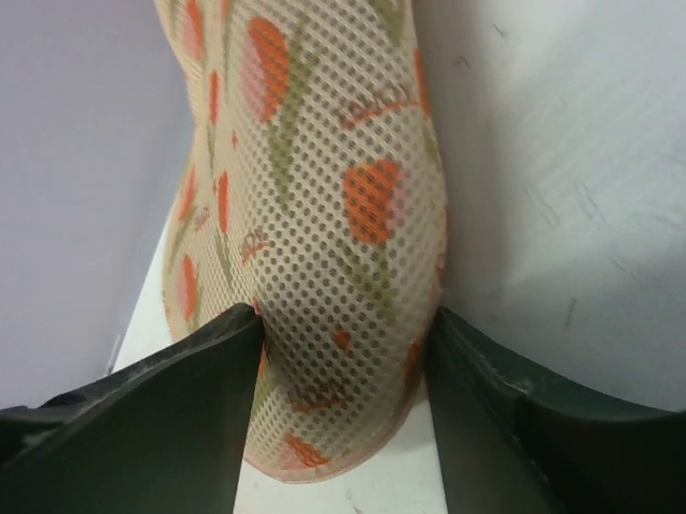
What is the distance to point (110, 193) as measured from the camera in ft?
1.380

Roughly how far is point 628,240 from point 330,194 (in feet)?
0.232

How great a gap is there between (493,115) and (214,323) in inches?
3.89

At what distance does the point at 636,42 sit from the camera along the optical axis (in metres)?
0.104

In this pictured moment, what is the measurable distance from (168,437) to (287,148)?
74 millimetres

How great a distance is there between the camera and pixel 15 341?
0.590 metres

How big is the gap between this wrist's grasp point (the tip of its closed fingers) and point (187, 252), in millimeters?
87

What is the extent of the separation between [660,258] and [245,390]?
0.346 feet

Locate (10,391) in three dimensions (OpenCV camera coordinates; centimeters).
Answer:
(-51.0, 20.6, 71.3)

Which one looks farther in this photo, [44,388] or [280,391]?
[44,388]

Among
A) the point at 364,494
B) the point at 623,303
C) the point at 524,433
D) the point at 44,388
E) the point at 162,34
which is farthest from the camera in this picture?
the point at 44,388

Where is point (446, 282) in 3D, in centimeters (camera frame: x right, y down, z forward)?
(3.4, 0.8, 15.2)

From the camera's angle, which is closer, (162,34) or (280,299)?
(280,299)

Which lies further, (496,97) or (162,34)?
(162,34)

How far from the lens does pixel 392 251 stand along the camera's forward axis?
0.114m

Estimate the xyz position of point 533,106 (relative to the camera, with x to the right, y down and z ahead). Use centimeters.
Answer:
(5.2, -4.1, 12.5)

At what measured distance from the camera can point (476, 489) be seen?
0.090 metres

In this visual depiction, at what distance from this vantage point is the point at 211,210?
0.177 m

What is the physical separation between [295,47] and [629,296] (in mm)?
102

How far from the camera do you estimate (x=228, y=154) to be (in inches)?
5.62

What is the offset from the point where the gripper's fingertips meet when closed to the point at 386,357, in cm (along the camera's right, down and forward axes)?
(1.2, 0.8, -3.1)

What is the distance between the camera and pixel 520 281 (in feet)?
0.423

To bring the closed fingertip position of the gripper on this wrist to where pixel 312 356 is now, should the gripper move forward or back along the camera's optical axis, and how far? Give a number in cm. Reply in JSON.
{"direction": "back", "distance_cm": 2.6}

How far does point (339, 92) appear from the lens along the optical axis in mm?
116

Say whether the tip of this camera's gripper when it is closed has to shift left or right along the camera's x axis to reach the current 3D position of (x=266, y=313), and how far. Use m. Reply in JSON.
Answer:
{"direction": "left", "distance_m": 0.020}

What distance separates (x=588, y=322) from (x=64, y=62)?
13.47 inches

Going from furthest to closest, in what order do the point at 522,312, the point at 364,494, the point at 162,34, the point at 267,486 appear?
the point at 162,34 > the point at 267,486 > the point at 364,494 > the point at 522,312
